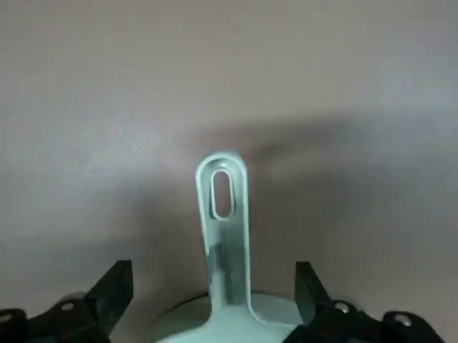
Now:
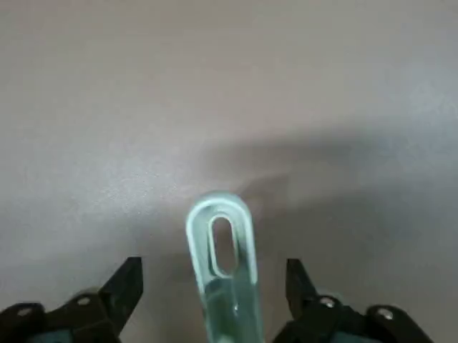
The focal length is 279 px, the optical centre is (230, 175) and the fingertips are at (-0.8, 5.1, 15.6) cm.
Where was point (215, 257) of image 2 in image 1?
[214, 204]
